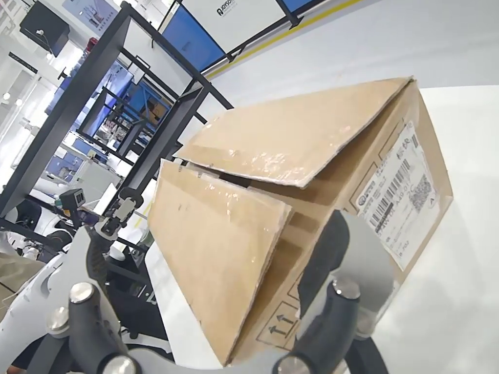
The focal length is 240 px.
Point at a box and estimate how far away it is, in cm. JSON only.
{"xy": [237, 221], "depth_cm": 19.0}
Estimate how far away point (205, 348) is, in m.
0.400
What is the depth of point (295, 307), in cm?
16.4
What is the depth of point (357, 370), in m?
0.079
